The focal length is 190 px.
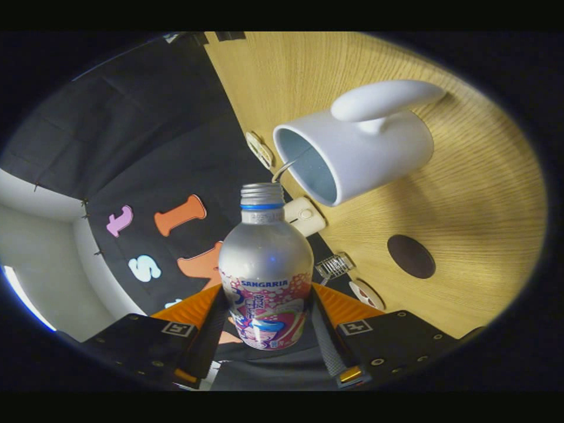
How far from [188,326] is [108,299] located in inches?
73.20

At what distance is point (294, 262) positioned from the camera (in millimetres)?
104

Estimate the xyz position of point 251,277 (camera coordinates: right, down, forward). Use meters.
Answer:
(-0.016, 0.041, 0.098)

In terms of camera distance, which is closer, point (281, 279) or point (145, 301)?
point (281, 279)

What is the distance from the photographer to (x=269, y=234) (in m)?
0.11

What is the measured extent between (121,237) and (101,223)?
8.64 inches

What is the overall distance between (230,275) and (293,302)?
0.04 m

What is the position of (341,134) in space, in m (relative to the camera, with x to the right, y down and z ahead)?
(0.034, -0.048, 0.095)

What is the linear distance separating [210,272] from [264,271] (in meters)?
0.86

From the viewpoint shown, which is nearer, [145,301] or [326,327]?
[326,327]

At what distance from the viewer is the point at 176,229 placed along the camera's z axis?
840mm

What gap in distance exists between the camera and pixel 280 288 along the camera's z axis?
0.329 ft

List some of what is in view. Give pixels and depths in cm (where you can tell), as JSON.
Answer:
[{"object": "bottle", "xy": [265, 264], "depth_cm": 9.8}, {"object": "wooden table", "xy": [468, 200]}, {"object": "dark coaster", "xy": [411, 256]}, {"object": "white cup", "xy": [350, 153]}]

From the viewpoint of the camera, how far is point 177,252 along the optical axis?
0.83 m

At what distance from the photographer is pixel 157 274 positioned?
32.01 inches

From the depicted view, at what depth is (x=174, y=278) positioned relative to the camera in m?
0.82

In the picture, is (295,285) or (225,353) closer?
(295,285)

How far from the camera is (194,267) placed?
0.83m
